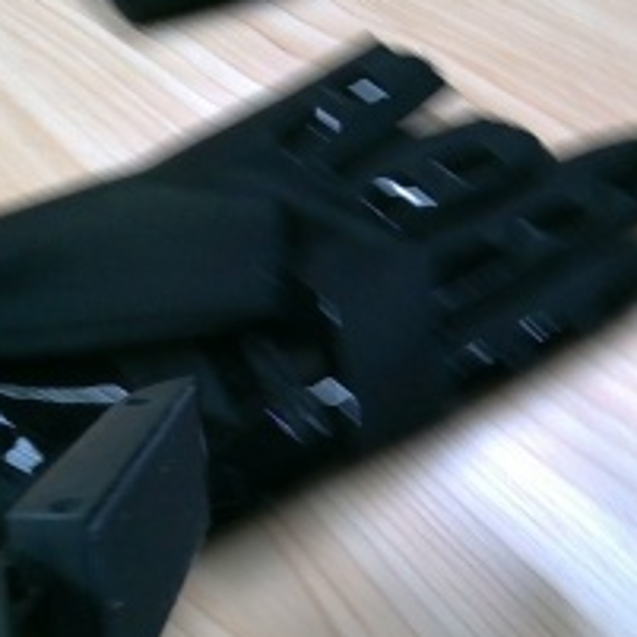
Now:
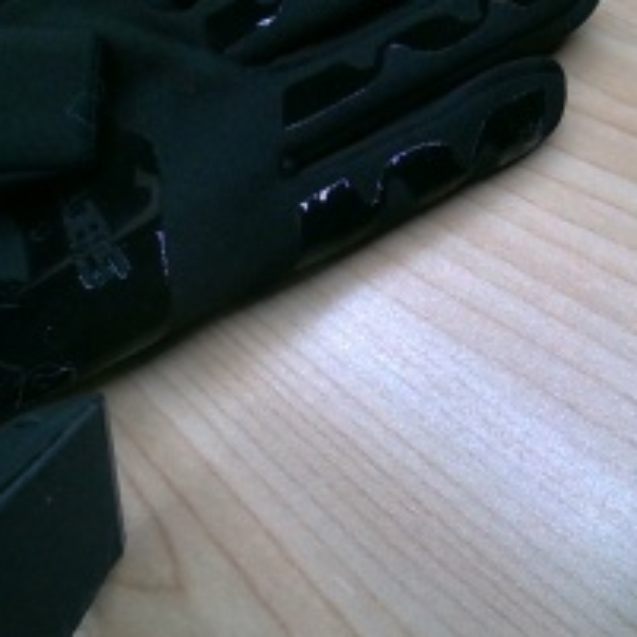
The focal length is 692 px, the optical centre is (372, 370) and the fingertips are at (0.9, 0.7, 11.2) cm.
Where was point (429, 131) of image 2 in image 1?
[550, 299]
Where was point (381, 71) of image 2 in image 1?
[511, 244]
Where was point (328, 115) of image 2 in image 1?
[468, 281]
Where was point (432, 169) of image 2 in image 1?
[552, 330]
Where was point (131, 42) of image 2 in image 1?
[306, 209]
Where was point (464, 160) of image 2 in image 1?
[578, 323]
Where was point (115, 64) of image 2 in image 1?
[297, 228]
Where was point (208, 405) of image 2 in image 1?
[369, 528]
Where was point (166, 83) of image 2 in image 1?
[336, 248]
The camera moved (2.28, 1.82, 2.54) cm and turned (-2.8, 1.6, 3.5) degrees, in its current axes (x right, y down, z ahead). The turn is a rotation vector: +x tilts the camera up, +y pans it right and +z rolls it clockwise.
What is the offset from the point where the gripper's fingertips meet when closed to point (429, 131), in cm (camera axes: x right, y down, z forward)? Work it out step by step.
Match in image 1: (550, 299)
Lens distortion: small
Without the rotation = (550, 299) rotated by (2.8, -1.6, -3.5) degrees = (525, 255)
Disparity in y = 255 − 131 = 124 px
Pixels from centre = 255 − 370 = -115 px
Depth = (focal length × move down − pixels from centre × move ahead) ÷ disparity = (692 × 1.82 − (-115) × 2.54) ÷ 124 = (1259.44 − (-292.1)) ÷ 124 = 1551.54 ÷ 124 = 12.5 cm
Right of the camera = (x − centre x) × depth ÷ focal length = (429 − 372) × 12.5 ÷ 692 = 1.0 cm
Down from the camera = (y − centre y) × depth ÷ focal length = (131 − 370) × 12.5 ÷ 692 = -4.3 cm
Offset = (right, down, depth) − fingertips = (1.0, -4.3, 12.5) − (0.9, 0.7, 11.2) = (0.1, -5.0, 1.3) cm
Between the fingers? no
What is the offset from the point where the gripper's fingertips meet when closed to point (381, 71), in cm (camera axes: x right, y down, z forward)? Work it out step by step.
Match in image 1: (511, 244)
Lens distortion: small
Without the rotation = (511, 244) rotated by (2.8, -1.6, -3.5) degrees = (483, 202)
Disparity in y = 202 − 71 = 131 px
Pixels from centre = 202 − 370 = -168 px
Depth = (focal length × move down − pixels from centre × move ahead) ÷ disparity = (692 × 1.82 − (-168) × 2.54) ÷ 131 = (1259.44 − (-426.72)) ÷ 131 = 1686.16 ÷ 131 = 12.9 cm
Right of the camera = (x − centre x) × depth ÷ focal length = (381 − 372) × 12.9 ÷ 692 = 0.2 cm
Down from the camera = (y − centre y) × depth ÷ focal length = (71 − 370) × 12.9 ÷ 692 = -5.6 cm
Offset = (right, down, depth) − fingertips = (0.2, -5.6, 12.9) − (0.9, 0.7, 11.2) = (-0.7, -6.3, 1.7) cm
Between the fingers? no
